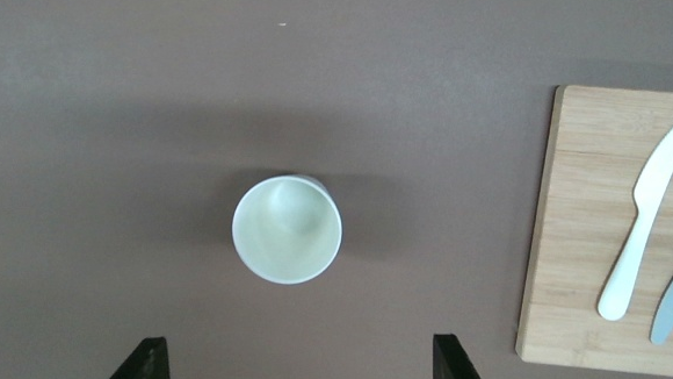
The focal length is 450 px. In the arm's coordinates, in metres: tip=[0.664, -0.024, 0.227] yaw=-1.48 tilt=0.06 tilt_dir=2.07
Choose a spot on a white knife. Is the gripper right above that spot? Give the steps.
White knife: pixel (643, 221)
Going straight down, the gripper lands at: (330, 212)
Error right in the picture ~ 0.255 m
Error up in the picture ~ -0.004 m
Picture right, in the arm's axes = (cos(yaw), sin(yaw)) = (cos(-1.48), sin(-1.48)) = (0.091, -0.996)
Picture up, in the arm's axes = (-sin(yaw), cos(yaw)) = (0.996, 0.091)
Move = error right * picture right + error up * picture up = 0.255 * (0.091, -0.996) + (-0.004) * (0.996, 0.091) = (0.019, -0.254) m
Goal = tip + move = (0.664, -0.024) + (0.019, -0.254) = (0.683, -0.278) m
Distance to move = sqrt(0.019**2 + (-0.254)**2) = 0.255 m
Lined up (within 0.02 m)? 0.255 >= 0.02, so no
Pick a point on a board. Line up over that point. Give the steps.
Board: pixel (570, 237)
Going straight down, the gripper lands at: (330, 212)
Error right in the picture ~ 0.198 m
Error up in the picture ~ -0.018 m
Picture right, in the arm's axes = (cos(yaw), sin(yaw)) = (cos(-1.48), sin(-1.48)) = (0.091, -0.996)
Picture up, in the arm's axes = (-sin(yaw), cos(yaw)) = (0.996, 0.091)
Move = error right * picture right + error up * picture up = 0.198 * (0.091, -0.996) + (-0.018) * (0.996, 0.091) = (0.000, -0.199) m
Goal = tip + move = (0.664, -0.024) + (0.000, -0.199) = (0.664, -0.223) m
Distance to move = sqrt(0.000**2 + (-0.199)**2) = 0.199 m
Lined up before the move (within 0.02 m)? 0.199 >= 0.02, so no
